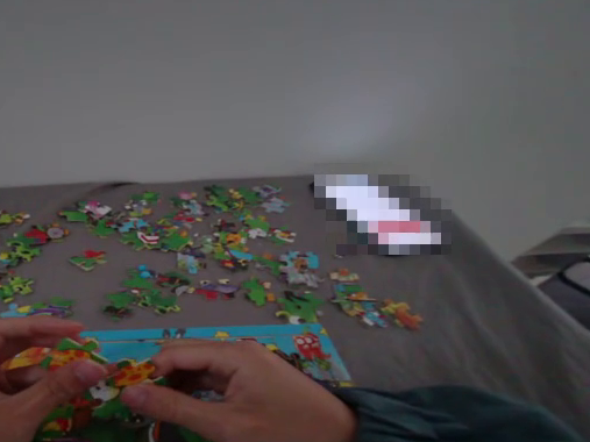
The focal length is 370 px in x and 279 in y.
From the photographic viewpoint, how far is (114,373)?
15.9 cm

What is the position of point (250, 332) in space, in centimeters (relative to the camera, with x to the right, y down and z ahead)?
(-3.1, 12.2, 30.9)

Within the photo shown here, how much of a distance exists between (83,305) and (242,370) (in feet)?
0.60

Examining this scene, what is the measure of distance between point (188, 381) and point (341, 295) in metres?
0.21

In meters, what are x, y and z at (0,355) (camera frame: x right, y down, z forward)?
(-0.144, 0.088, 0.143)

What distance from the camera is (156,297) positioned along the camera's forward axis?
0.31 meters

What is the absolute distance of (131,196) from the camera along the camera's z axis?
0.42m

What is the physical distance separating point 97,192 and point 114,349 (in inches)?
10.28

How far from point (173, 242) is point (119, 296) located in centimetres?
10.4

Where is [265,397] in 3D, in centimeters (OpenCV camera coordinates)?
(-0.9, 10.8, 16.5)

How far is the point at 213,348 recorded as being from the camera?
180 millimetres

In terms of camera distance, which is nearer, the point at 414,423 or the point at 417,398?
the point at 414,423

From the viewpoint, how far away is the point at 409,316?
1.260 ft

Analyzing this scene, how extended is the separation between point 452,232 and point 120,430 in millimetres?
437

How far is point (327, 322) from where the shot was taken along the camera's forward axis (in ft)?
1.14

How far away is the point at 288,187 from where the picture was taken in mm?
521

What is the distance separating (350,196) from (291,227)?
0.11 meters

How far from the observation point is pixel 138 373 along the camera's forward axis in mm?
166

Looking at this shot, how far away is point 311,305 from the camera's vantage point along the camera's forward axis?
0.36 meters
